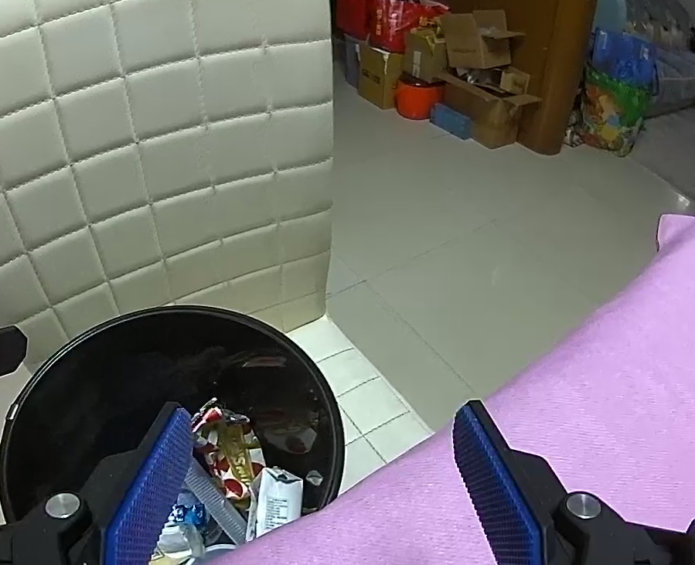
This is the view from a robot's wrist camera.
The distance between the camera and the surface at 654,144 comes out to 232cm.
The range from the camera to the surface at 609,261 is 150cm.
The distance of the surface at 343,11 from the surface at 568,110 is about 126cm.
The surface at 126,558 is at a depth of 7cm.
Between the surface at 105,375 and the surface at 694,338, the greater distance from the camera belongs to the surface at 105,375.
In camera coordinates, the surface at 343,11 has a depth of 226cm.
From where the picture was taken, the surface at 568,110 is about 192cm away.
